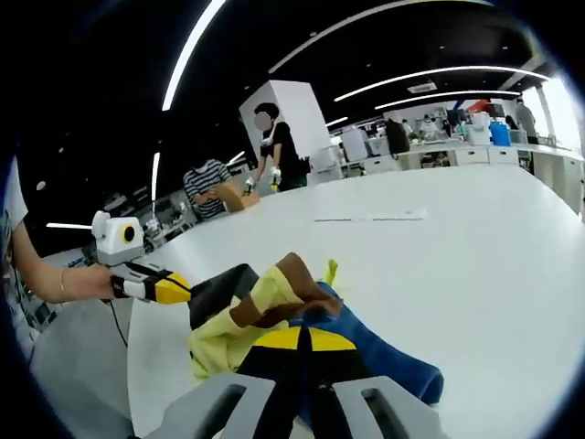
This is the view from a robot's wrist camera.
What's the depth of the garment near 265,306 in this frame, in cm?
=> ~13.7cm
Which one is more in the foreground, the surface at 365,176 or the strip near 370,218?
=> the strip near 370,218
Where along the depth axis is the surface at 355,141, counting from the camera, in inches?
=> ~85.7in
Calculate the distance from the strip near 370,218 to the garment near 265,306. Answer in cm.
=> ~36.2cm
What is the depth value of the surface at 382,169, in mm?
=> ~2089mm
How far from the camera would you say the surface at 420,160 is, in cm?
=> ~365.5cm
